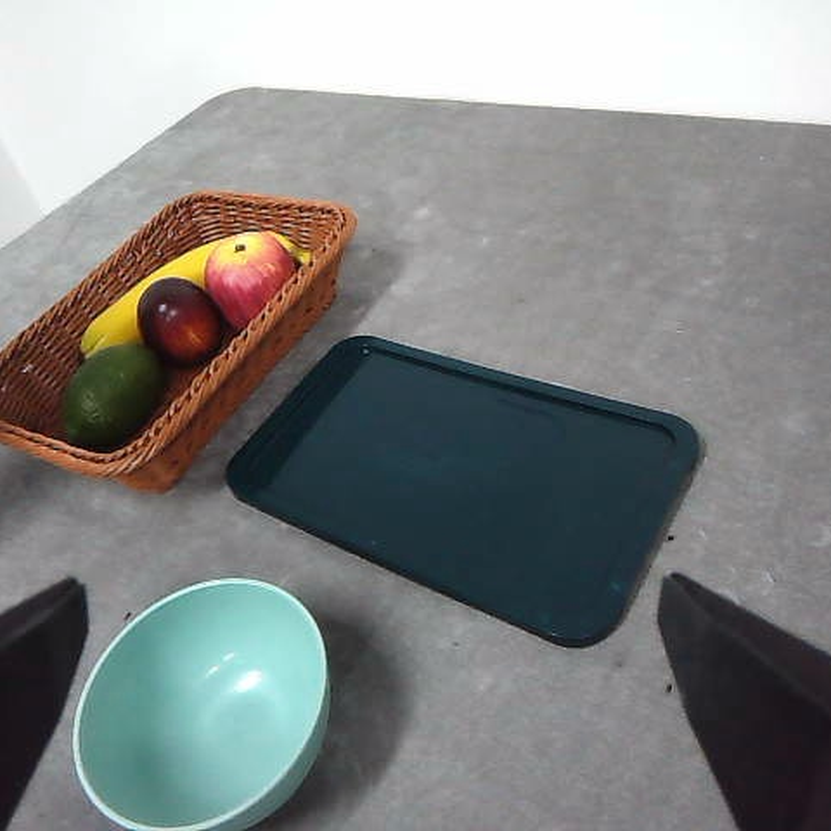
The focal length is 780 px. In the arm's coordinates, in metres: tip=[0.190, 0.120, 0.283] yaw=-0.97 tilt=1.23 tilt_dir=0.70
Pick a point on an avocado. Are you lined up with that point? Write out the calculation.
Avocado: at (111, 395)
Where the gripper would land if lowered straight down: below the picture
Error right in the picture ≈ -0.233 m
Error up in the picture ≈ 0.336 m
Picture right, in the arm's axes = (cos(yaw), sin(yaw)) = (cos(-0.97), sin(-0.97)) = (0.565, -0.825)
Picture up, in the arm's axes = (-sin(yaw), cos(yaw)) = (0.825, 0.565)
Move = error right × picture right + error up × picture up = -0.233 × (0.565, -0.825) + 0.336 × (0.825, 0.565) = (0.146, 0.382) m
Target = tip + move = (0.190, 0.120) + (0.146, 0.382) = (0.336, 0.502) m
Length of the move = √(0.146² + 0.382²) = 0.409 m
Lined up (within 0.02 m)? 0.409 ≥ 0.02, so no
